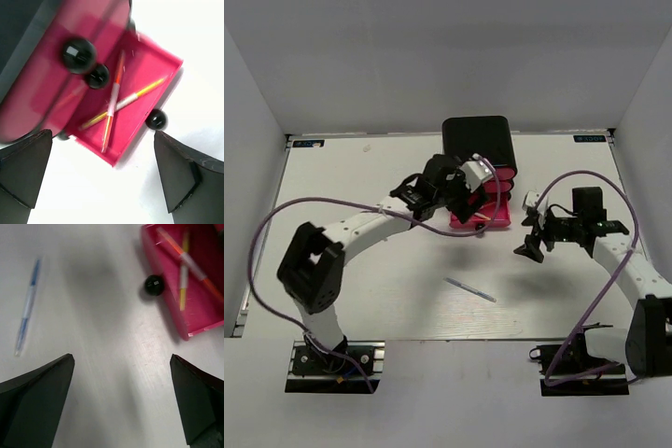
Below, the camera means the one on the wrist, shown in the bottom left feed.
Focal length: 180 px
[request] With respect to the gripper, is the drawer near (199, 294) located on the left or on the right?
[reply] To center on the drawer near (199, 294), the arm must translate right.
